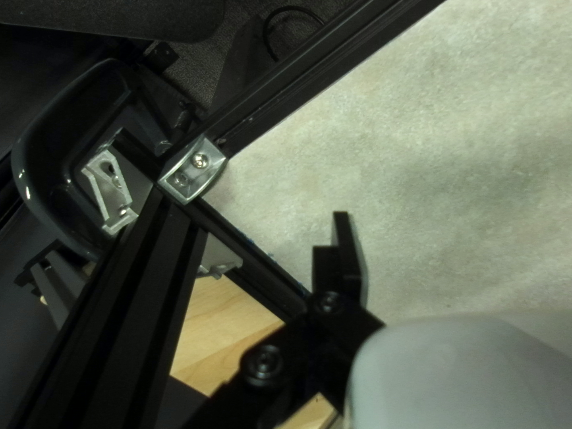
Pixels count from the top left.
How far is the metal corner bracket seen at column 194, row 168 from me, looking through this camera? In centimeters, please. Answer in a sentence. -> The metal corner bracket seen at column 194, row 168 has a depth from the camera of 22.6 cm.
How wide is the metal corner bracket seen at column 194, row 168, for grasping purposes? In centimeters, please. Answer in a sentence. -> The true width of the metal corner bracket seen at column 194, row 168 is 2.1 cm.
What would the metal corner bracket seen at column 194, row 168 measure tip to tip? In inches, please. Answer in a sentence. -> Tip to tip, the metal corner bracket seen at column 194, row 168 measures about 1.4 in.
